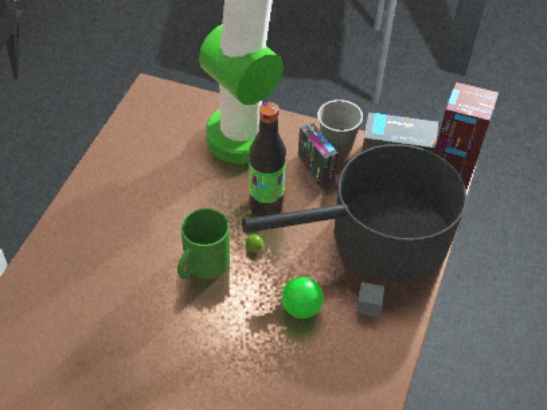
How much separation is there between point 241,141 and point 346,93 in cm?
135.8

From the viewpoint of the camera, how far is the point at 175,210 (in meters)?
1.437

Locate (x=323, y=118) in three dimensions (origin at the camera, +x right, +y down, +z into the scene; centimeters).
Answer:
(8.9, -15.5, 150.4)

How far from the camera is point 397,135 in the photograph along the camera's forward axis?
1.453 metres

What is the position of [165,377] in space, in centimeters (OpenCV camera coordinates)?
(-16.3, 26.1, 122.8)

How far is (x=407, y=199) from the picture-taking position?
4.795ft

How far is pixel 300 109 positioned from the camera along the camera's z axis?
274.4 cm

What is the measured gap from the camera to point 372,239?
1.287 metres

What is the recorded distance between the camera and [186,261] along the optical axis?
1340 millimetres

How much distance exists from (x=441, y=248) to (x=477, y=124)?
204 millimetres

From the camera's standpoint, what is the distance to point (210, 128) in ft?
4.985

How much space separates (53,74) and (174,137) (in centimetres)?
144.7

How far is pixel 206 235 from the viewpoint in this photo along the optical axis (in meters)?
1.378

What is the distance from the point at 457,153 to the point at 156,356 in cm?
59.8

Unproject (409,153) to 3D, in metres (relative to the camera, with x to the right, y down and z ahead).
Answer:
(0.225, -0.085, 1.401)

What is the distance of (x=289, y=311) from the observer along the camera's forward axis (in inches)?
50.12
